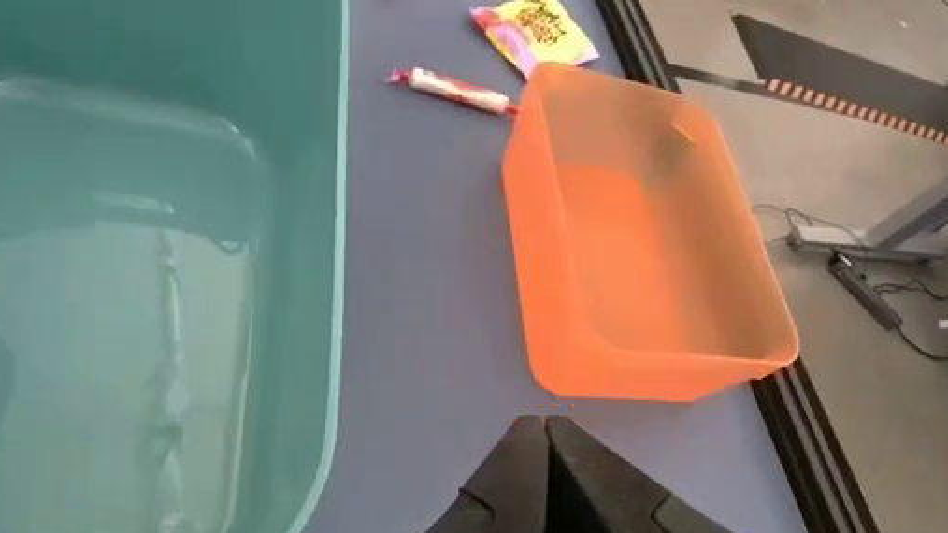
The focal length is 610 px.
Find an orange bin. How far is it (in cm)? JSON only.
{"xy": [634, 244], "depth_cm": 39.1}
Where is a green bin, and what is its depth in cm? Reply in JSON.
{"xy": [111, 320], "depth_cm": 25.0}
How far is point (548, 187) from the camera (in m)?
0.298
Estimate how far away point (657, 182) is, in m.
0.405
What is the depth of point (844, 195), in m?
2.165
